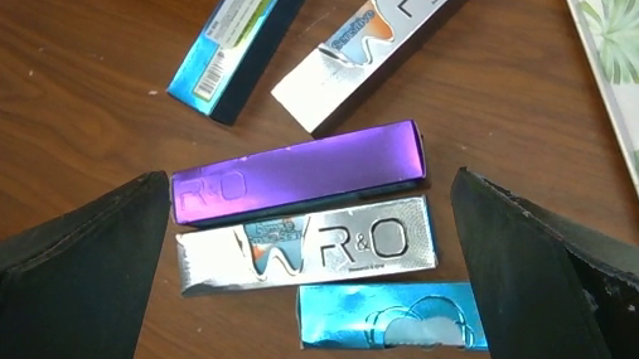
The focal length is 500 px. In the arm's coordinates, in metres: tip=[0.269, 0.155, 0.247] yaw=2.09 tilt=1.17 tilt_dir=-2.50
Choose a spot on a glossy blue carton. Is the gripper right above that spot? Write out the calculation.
Glossy blue carton: at (395, 314)
Spot straight below the gripper: (396, 223)
Gap right in the picture ≈ -0.002 m
Gap up in the picture ≈ -0.056 m
Picture right, in the arm's axes = (cos(yaw), sin(yaw)) = (cos(2.09), sin(2.09)) = (-0.496, 0.868)
Picture up, in the arm's axes = (-sin(yaw), cos(yaw)) = (-0.868, -0.496)
Move = gap right × picture right + gap up × picture up = -0.002 × (-0.496, 0.868) + (-0.056) × (-0.868, -0.496) = (0.050, 0.026) m
Target = tip + move = (0.269, 0.155) + (0.050, 0.026) = (0.319, 0.181) m
Length of the move = √(0.050² + 0.026²) = 0.056 m
Lined up (within 0.02 m)? 0.056 ≥ 0.02, so no
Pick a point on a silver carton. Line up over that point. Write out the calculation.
Silver carton: at (381, 238)
Spot straight below the gripper: (396, 223)
Gap right in the picture ≈ -0.010 m
Gap up in the picture ≈ -0.009 m
Picture right, in the arm's axes = (cos(yaw), sin(yaw)) = (cos(2.09), sin(2.09)) = (-0.496, 0.868)
Picture up, in the arm's axes = (-sin(yaw), cos(yaw)) = (-0.868, -0.496)
Move = gap right × picture right + gap up × picture up = -0.010 × (-0.496, 0.868) + (-0.009) × (-0.868, -0.496) = (0.013, -0.004) m
Target = tip + move = (0.269, 0.155) + (0.013, -0.004) = (0.282, 0.151) m
Length of the move = √(0.013² + (-0.004)²) = 0.014 m
Already lined up (within 0.02 m)? 0.014 < 0.02, so yes
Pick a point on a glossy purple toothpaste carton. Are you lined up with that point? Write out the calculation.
Glossy purple toothpaste carton: at (363, 163)
Spot straight below the gripper: (396, 223)
Gap right in the picture ≈ -0.019 m
Gap up in the picture ≈ 0.040 m
Picture right, in the arm's axes = (cos(yaw), sin(yaw)) = (cos(2.09), sin(2.09)) = (-0.496, 0.868)
Picture up, in the arm's axes = (-sin(yaw), cos(yaw)) = (-0.868, -0.496)
Move = gap right × picture right + gap up × picture up = -0.019 × (-0.496, 0.868) + 0.040 × (-0.868, -0.496) = (-0.025, -0.036) m
Target = tip + move = (0.269, 0.155) + (-0.025, -0.036) = (0.244, 0.119) m
Length of the move = √((-0.025)² + (-0.036)²) = 0.044 m
Lined up (within 0.02 m)? 0.044 ≥ 0.02, so no
